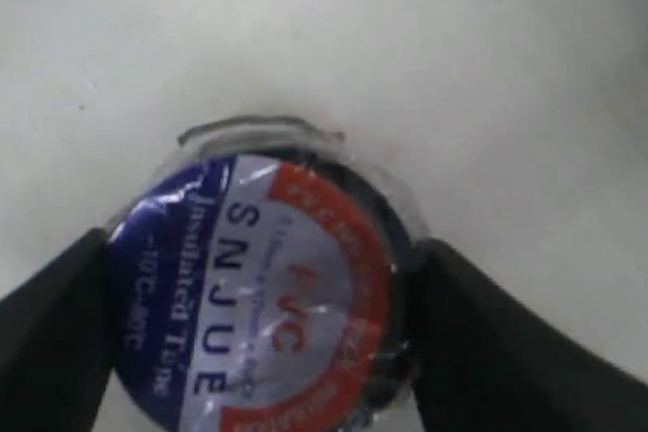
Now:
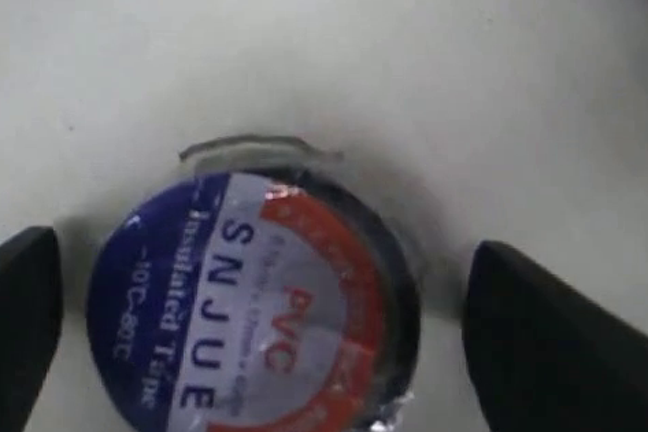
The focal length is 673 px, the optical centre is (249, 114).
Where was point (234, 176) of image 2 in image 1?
[240, 158]
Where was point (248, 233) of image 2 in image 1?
[254, 216]
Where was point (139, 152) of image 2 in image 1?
[149, 131]
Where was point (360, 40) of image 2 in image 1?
[369, 18]
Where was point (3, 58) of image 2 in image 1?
[13, 37]
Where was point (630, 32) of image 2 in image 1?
[640, 8]
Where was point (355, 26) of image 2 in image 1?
[364, 4]
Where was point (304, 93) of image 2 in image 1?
[313, 72]
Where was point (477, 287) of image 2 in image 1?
on the gripper
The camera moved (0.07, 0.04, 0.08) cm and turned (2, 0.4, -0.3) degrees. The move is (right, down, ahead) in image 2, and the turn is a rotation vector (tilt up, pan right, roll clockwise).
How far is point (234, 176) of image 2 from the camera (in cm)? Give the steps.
Match in image 1: (240, 158)
Lens distortion: small
With the camera's turn undone = (240, 158) rotated by (-2, -0.4, 0.3) degrees = (235, 182)
Disparity in y = 182 - 176 = 6 px, too small to triangulate
Depth by eye ≈ 10.5 cm
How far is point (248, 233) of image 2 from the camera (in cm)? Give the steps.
Match in image 1: (254, 216)
Lens distortion: small
With the camera's turn undone = (254, 216) rotated by (-2, -0.4, 0.3) degrees = (249, 240)
Disparity in y = 240 - 233 = 7 px, too small to triangulate
Depth by eye ≈ 10.4 cm
